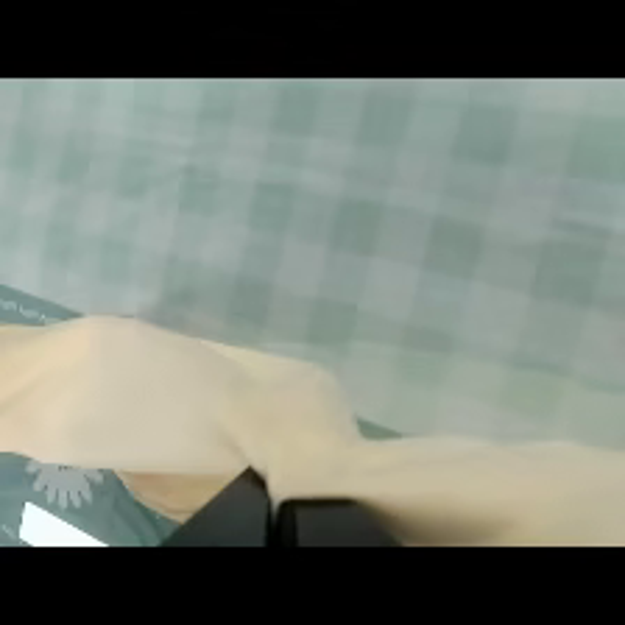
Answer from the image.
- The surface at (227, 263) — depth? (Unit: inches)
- 22.0 inches
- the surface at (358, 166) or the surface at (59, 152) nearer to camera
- the surface at (358, 166)
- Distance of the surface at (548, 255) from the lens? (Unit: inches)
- 17.0 inches
